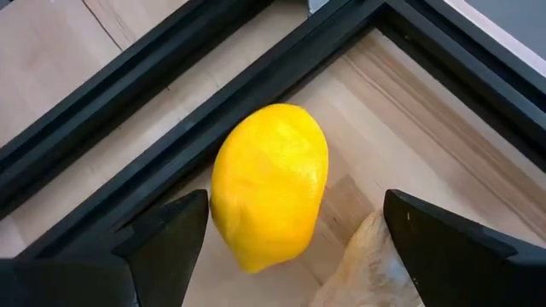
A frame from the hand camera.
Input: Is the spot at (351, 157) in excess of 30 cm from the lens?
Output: no
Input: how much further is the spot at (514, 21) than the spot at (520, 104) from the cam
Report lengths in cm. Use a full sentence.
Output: The depth gap between the spot at (520, 104) and the farther spot at (514, 21) is 2.1 cm.
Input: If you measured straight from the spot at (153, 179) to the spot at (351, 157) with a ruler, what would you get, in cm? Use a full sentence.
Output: The actual distance between the spot at (153, 179) and the spot at (351, 157) is close to 9.7 cm.
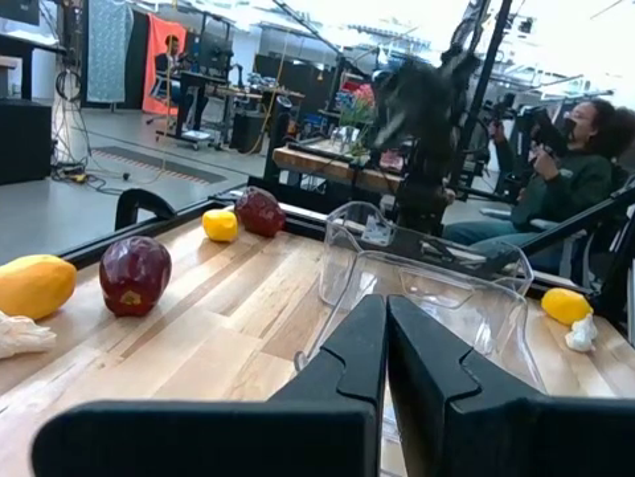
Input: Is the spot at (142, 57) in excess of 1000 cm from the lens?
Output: no
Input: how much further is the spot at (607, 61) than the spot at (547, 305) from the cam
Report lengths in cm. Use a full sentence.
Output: The depth gap between the spot at (547, 305) and the farther spot at (607, 61) is 329.5 cm.
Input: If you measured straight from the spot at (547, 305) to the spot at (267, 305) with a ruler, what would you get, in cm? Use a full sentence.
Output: The actual distance between the spot at (547, 305) and the spot at (267, 305) is close to 44.9 cm.
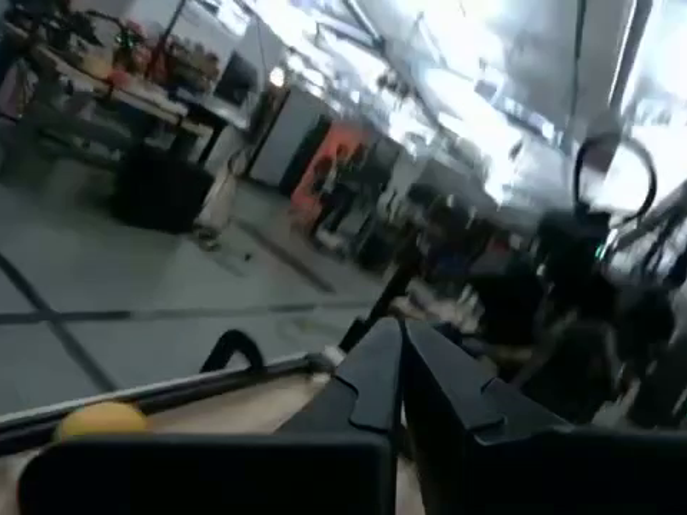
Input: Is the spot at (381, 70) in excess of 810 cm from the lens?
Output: no
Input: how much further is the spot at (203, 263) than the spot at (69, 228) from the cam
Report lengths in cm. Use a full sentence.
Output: The depth gap between the spot at (69, 228) and the farther spot at (203, 263) is 63.7 cm.
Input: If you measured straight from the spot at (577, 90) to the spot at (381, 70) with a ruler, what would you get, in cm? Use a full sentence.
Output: The actual distance between the spot at (577, 90) and the spot at (381, 70) is close to 198.3 cm.
